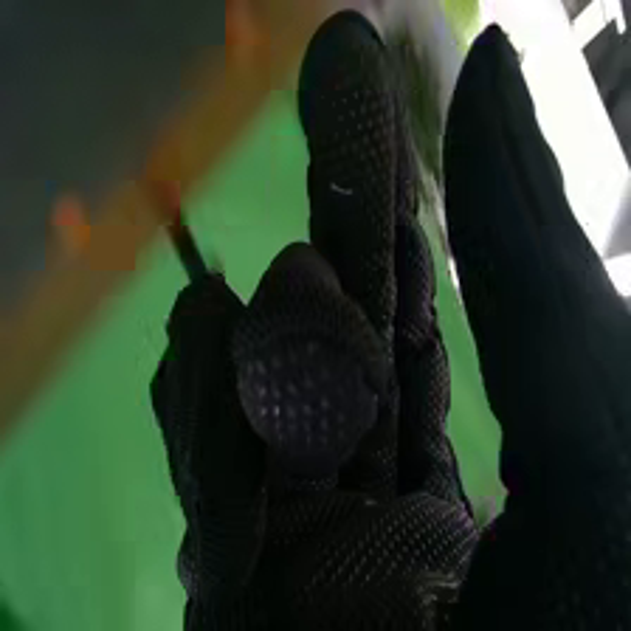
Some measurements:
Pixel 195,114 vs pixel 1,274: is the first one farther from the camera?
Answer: Yes.
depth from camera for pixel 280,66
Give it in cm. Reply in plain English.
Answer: Pixel 280,66 sits 34.3 centimetres from the camera.
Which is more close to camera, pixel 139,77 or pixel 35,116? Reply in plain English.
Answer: From the camera's viewpoint, the closer of pixel 139,77 and pixel 35,116 is pixel 35,116.
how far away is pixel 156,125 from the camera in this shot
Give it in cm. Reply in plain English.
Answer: Pixel 156,125 appears at a camera distance of 23.5 centimetres.
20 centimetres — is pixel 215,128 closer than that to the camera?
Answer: No.
